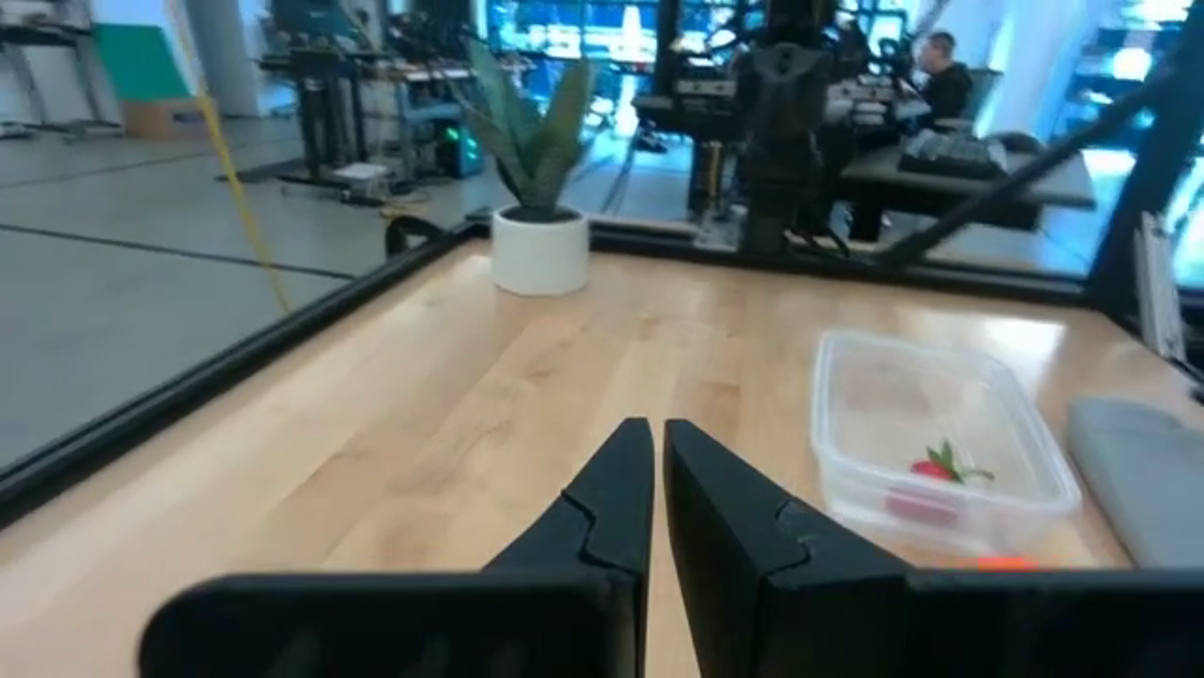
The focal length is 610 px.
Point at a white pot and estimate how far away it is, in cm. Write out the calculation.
Position in the image: (540, 251)
Edges: (491, 251), (587, 251)
Size in the image = 587 − 491 = 96 px
Actual size ≈ 9.4 cm
Distance from the camera = focal length × actual size / size in the image = 610 × 9.4 / 96 = 59.7 cm
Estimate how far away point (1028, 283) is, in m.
0.654
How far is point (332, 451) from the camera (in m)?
0.365
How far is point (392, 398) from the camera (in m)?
0.421
